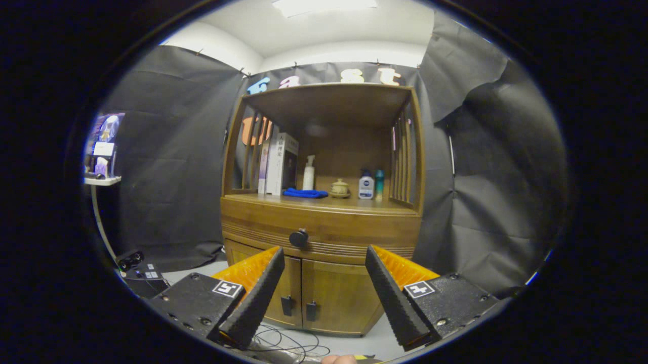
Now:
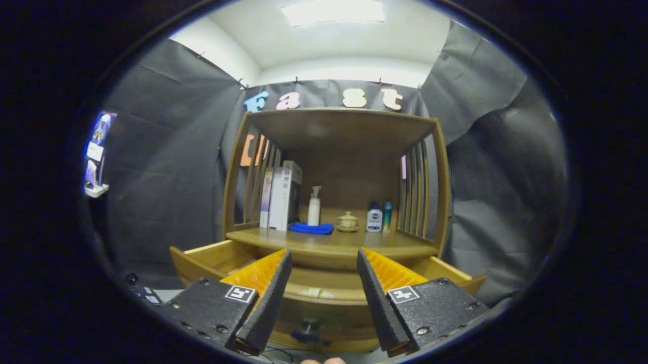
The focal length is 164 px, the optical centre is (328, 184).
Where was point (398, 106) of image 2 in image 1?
[396, 83]
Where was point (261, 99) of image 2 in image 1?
[263, 84]
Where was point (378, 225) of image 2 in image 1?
[370, 192]
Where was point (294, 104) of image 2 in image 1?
[295, 86]
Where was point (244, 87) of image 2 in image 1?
[246, 75]
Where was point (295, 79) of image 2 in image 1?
[295, 64]
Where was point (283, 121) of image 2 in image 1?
[276, 99]
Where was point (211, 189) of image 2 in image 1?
[220, 169]
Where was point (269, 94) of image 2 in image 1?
[270, 80]
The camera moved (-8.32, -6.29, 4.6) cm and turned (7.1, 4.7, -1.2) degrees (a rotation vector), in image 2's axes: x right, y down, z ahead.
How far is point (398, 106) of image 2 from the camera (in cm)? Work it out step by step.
Same point in image 1: (396, 83)
Lens distortion: too large to triangulate
Estimated depth ≈ 104.8 cm
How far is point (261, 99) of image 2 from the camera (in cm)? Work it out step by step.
Same point in image 1: (263, 84)
Lens distortion: too large to triangulate
Estimated depth ≈ 115.0 cm
